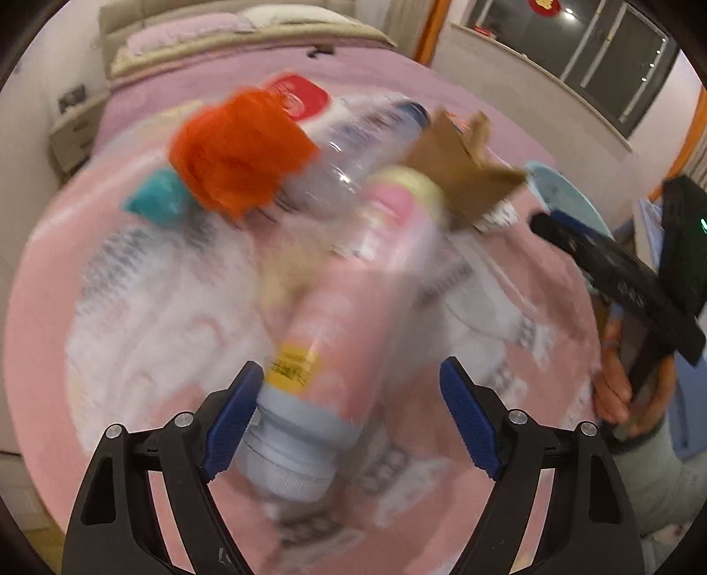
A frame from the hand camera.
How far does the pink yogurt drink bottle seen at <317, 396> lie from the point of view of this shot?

9 cm

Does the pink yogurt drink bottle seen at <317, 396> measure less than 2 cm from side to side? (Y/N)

N

